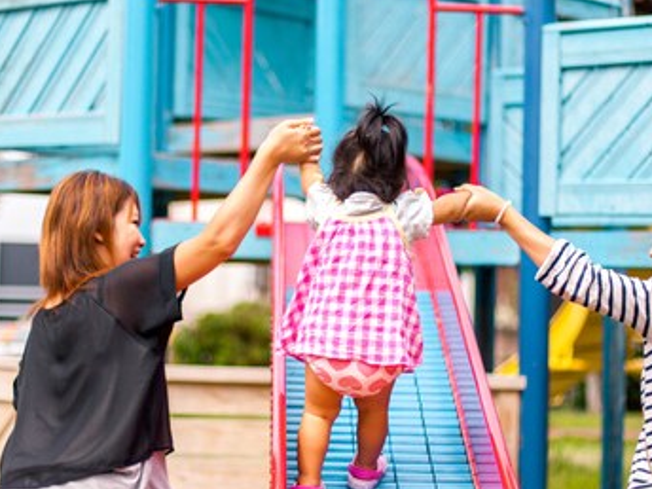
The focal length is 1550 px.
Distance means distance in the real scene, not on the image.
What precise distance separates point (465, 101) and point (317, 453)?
4.09 metres

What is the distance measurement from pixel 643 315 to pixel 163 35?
4492 mm

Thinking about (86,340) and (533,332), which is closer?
(86,340)

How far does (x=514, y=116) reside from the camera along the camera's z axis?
736cm

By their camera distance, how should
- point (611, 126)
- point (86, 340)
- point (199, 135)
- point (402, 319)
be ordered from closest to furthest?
point (86, 340)
point (402, 319)
point (611, 126)
point (199, 135)

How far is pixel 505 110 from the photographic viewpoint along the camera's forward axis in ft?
24.2

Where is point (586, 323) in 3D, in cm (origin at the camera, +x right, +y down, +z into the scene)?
(178, 54, 1057)

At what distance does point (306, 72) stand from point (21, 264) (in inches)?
826

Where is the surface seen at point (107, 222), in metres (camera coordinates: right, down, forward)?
(-0.46, -0.05, 3.30)

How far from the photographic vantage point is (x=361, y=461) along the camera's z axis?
4.42 meters

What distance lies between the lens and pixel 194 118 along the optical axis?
7.34m

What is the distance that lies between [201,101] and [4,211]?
62.6 feet

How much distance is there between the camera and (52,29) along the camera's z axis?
7.23 metres

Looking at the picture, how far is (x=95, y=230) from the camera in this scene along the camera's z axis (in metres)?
3.29

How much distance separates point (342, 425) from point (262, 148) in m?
1.63

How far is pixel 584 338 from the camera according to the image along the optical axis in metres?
10.7

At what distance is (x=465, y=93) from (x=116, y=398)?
5.26 m

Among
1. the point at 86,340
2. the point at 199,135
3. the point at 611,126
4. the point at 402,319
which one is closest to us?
the point at 86,340

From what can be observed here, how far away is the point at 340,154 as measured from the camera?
14.7 feet

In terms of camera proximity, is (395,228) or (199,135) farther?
(199,135)

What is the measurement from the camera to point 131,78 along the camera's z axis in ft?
21.8

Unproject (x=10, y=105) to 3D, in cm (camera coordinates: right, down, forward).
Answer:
(-152, -67, 749)

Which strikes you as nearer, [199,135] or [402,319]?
[402,319]
